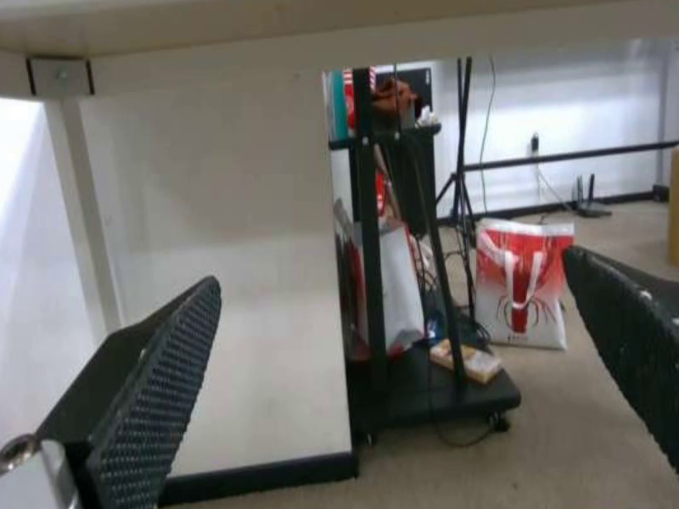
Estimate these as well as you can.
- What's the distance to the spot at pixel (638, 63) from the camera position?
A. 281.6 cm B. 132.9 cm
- A
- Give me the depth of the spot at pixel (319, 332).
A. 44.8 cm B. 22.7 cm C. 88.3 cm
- C
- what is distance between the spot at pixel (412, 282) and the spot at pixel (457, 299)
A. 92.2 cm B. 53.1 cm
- B
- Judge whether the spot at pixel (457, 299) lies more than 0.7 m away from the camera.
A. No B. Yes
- B
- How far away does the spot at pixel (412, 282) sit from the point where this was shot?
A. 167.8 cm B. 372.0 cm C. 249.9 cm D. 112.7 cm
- D
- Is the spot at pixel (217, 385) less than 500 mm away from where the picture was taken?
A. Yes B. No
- B
